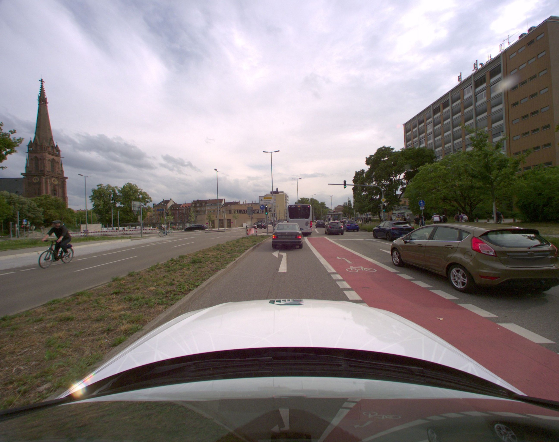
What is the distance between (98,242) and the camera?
59.1 ft

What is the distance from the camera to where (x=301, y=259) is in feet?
27.4

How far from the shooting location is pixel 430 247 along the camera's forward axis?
5278 millimetres

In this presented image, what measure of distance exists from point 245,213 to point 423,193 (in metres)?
58.6

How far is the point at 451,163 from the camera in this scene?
846 inches

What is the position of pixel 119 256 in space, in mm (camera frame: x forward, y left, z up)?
(10600, 8294, -1831)

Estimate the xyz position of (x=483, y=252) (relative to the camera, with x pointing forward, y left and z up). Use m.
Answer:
(3.95, -3.78, -0.61)

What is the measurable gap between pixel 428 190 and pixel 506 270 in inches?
811

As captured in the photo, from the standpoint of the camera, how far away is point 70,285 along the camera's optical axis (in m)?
5.30

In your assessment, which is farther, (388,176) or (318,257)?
(388,176)

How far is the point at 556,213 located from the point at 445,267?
88.1 feet

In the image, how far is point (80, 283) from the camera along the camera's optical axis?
5327 millimetres

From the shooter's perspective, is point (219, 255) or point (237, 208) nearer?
point (219, 255)

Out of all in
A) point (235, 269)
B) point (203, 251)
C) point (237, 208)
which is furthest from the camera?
point (237, 208)

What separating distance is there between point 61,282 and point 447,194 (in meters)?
28.1

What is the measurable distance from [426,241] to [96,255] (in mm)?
15590

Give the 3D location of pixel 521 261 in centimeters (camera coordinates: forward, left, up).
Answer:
(368, -419, -73)

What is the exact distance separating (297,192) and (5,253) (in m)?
46.6

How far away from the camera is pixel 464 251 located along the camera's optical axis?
14.2ft

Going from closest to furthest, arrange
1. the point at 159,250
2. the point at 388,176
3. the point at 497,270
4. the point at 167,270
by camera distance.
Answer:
the point at 497,270, the point at 167,270, the point at 159,250, the point at 388,176

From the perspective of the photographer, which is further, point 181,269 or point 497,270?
point 181,269

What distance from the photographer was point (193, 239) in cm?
1968

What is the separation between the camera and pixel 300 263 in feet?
24.5
